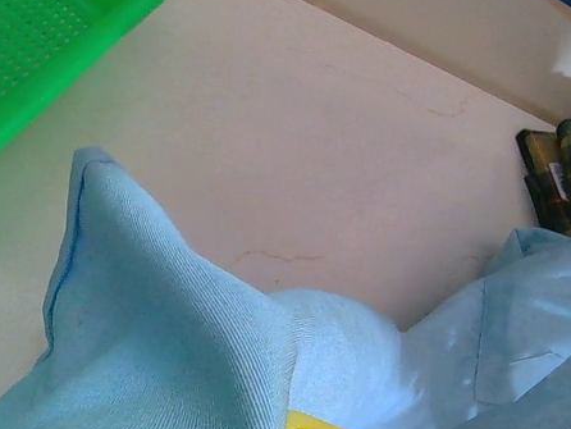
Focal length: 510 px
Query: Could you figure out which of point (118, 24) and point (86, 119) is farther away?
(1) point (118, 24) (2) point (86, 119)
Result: (2) point (86, 119)
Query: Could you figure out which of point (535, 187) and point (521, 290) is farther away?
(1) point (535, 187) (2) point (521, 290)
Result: (1) point (535, 187)
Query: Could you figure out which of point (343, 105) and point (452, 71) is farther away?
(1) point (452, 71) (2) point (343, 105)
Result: (1) point (452, 71)
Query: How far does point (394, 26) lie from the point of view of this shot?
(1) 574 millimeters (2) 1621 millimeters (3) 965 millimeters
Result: (1) 574 millimeters
